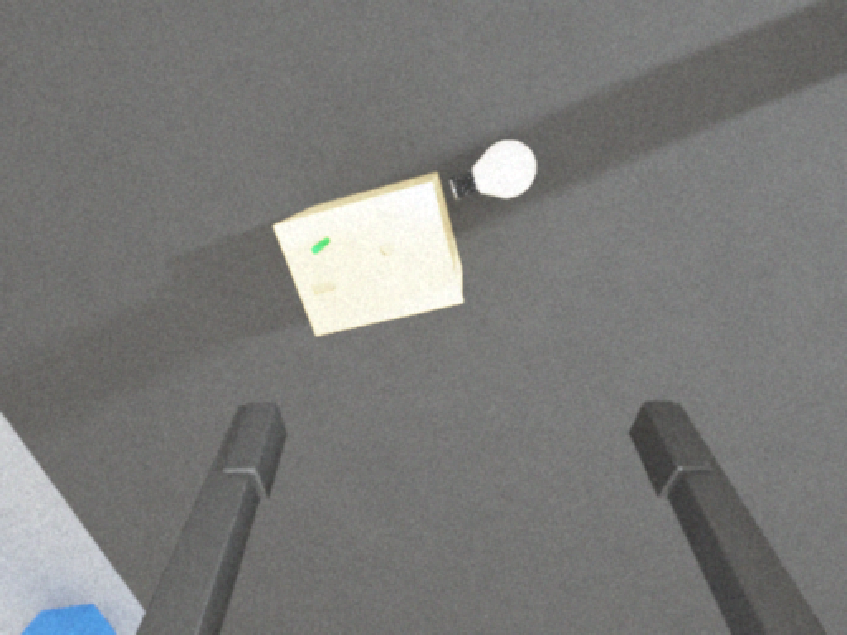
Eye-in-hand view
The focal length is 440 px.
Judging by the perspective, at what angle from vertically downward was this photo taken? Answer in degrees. ~22°
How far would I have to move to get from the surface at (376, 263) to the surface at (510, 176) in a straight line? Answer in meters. ~0.103 m
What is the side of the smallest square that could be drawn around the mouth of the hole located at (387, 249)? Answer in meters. ~0.008 m
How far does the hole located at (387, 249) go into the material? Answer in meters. ~0.003 m
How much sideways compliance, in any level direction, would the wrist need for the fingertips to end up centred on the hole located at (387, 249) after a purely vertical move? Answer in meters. ~0.042 m
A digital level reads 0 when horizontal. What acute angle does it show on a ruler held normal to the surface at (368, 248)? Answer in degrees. ~90°
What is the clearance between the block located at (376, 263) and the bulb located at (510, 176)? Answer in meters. ~0.008 m
